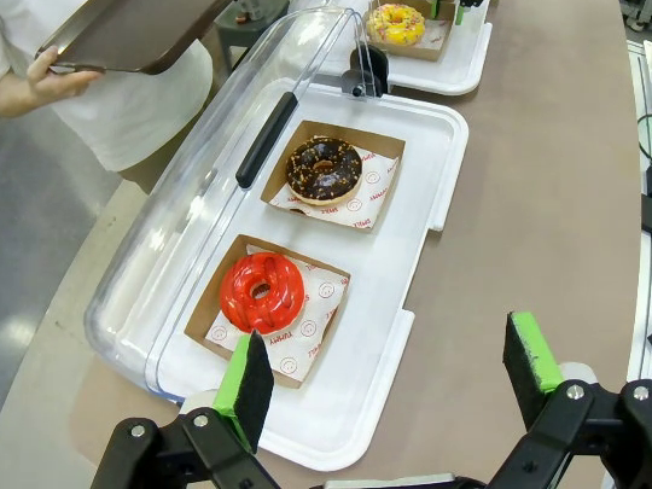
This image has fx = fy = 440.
Would you mind estimating how wide the chocolate donut seen at x=325, y=166 is? No need to be exact. -> 9 centimeters
Between the chocolate donut seen at x=325, y=166 and the red donut seen at x=268, y=313, what's closest to the camera? -> The red donut
